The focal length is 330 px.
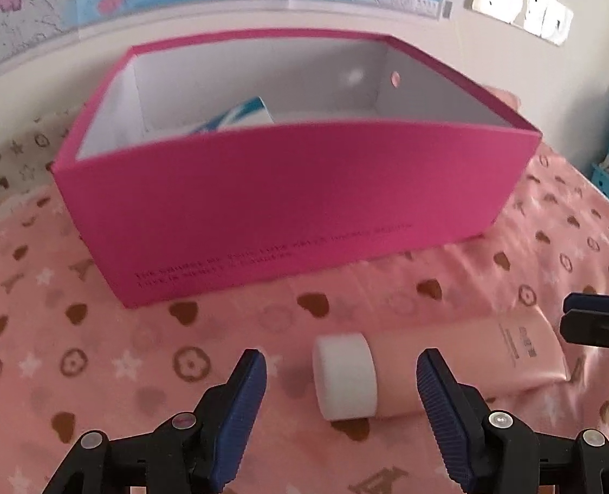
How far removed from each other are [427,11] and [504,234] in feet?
1.057

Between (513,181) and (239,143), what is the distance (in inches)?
7.77

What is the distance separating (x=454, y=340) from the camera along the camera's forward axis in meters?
0.157

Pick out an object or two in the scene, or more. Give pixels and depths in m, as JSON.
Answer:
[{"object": "pink tube", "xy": [476, 355], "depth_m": 0.152}, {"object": "open magenta box", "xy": [286, 204], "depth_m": 0.171}, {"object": "pink patterned cloth", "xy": [70, 377], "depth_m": 0.150}]

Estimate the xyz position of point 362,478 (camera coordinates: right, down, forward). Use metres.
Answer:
(0.025, 0.108, 0.127)

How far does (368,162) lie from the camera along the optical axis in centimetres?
16.4

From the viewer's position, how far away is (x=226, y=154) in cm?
13.9

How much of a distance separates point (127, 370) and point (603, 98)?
38.30 inches

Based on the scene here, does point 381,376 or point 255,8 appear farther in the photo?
point 255,8

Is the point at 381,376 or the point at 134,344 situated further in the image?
the point at 134,344

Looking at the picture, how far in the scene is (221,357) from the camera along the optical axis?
0.171 meters

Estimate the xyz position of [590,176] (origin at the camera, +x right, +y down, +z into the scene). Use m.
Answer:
(0.810, -0.227, 0.685)

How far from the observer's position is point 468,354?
152 millimetres

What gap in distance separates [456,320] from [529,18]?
52.4 cm

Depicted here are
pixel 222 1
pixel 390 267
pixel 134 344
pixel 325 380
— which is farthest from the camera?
pixel 222 1

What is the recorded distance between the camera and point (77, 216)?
13.2 centimetres

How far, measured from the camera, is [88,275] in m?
0.205

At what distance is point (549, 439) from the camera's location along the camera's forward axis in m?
0.058
